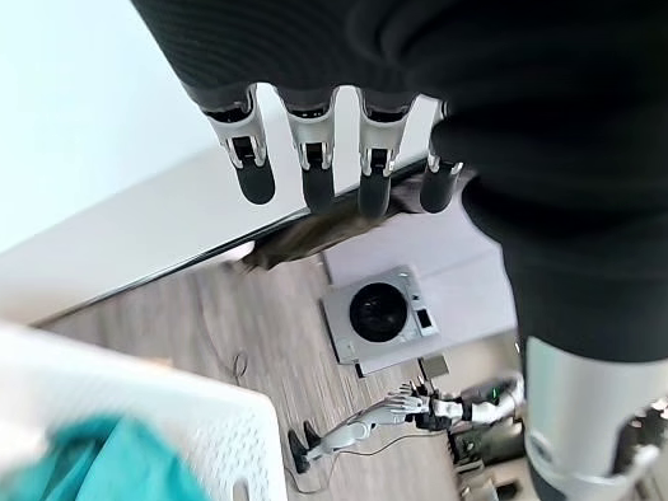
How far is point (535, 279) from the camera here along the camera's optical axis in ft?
0.211

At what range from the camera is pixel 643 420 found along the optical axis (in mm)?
79

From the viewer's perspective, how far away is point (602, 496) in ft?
0.330

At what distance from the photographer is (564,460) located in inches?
3.74

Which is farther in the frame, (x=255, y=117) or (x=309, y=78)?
(x=255, y=117)

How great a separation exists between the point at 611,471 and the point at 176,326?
1079mm

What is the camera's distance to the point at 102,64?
18.5 centimetres

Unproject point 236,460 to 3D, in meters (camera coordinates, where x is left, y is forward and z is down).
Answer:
(0.092, 0.375, 0.199)

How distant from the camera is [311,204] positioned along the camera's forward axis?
0.163 m

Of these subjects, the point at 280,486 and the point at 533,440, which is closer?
the point at 533,440

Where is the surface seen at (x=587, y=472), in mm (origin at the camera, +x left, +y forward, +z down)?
(-64, 94, 57)

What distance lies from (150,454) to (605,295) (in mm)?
354

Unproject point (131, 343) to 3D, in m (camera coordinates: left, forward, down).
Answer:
(0.440, 0.911, 0.208)

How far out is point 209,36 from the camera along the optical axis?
0.243ft

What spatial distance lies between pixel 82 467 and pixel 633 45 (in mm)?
346

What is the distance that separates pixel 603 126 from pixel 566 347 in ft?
0.140

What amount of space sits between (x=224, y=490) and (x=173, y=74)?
13.77 inches

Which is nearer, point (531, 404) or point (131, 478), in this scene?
point (531, 404)

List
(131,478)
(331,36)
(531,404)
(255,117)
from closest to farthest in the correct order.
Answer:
(331,36), (531,404), (255,117), (131,478)

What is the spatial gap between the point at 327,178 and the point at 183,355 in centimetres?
99.6

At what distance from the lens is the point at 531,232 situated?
0.058 metres

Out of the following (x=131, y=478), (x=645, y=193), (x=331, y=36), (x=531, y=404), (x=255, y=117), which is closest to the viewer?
(x=645, y=193)

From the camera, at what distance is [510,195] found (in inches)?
2.32
